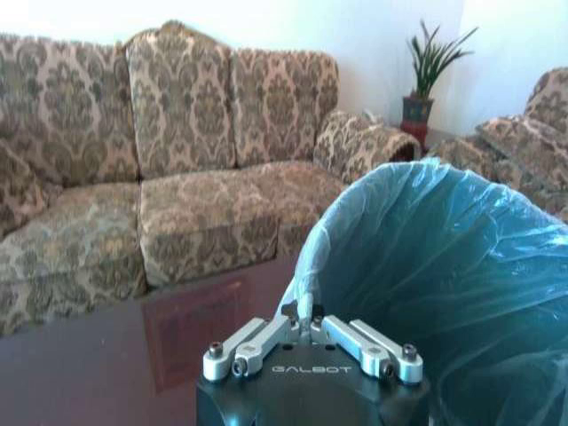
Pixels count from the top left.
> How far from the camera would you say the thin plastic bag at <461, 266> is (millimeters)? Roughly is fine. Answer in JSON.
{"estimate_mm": 264}
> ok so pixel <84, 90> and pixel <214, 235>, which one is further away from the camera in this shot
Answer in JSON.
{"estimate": "pixel <84, 90>"}
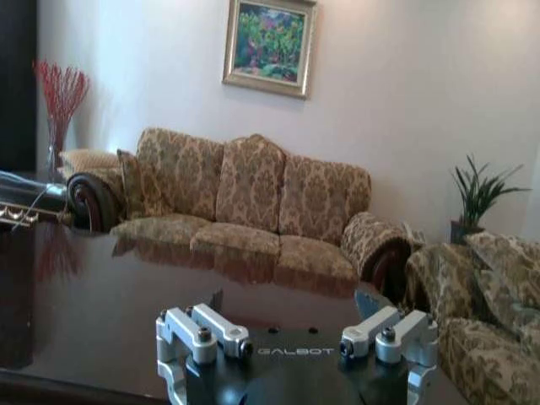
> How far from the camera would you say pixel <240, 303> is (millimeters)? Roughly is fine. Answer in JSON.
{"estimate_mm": 991}
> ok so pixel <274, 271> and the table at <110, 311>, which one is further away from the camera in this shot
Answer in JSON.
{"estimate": "pixel <274, 271>"}
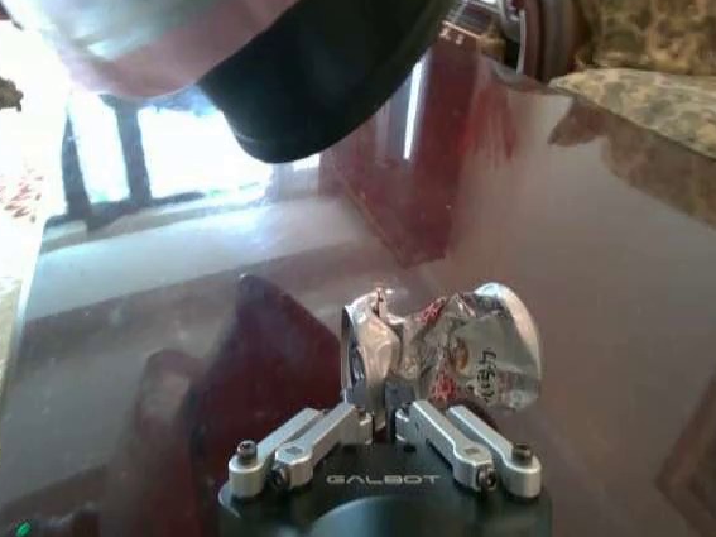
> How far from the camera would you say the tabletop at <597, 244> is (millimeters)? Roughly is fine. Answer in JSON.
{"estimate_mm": 436}
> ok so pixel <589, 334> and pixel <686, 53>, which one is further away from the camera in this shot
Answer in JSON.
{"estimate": "pixel <686, 53>"}
